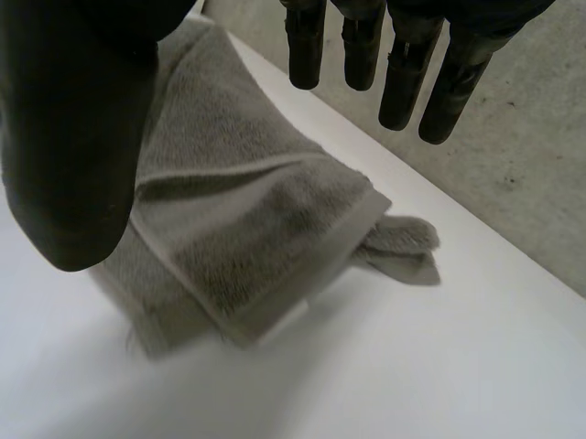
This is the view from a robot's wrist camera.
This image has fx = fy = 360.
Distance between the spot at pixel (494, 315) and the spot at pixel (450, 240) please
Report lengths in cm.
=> Roughly 12.4 cm in a straight line.
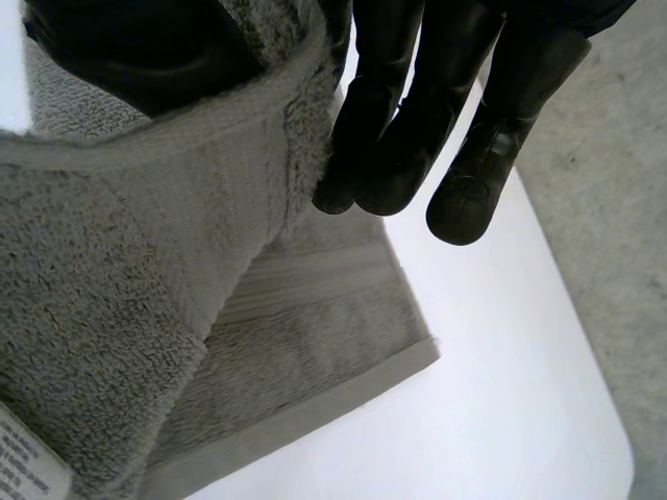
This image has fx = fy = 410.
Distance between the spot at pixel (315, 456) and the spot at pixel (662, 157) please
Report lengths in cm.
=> Roughly 57.3 cm in a straight line.
